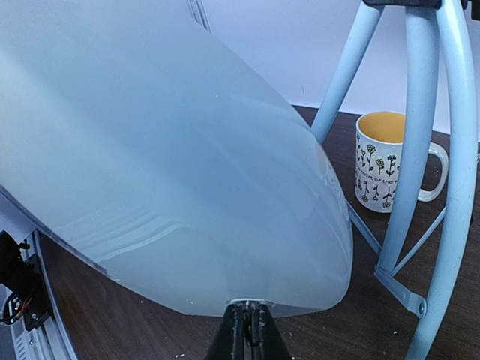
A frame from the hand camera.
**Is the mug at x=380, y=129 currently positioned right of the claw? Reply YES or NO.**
YES.

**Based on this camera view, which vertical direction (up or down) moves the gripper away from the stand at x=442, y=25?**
Down.

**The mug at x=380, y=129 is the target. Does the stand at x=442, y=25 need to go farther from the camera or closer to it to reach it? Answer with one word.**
Farther.

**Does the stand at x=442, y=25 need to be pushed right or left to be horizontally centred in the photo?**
Left.

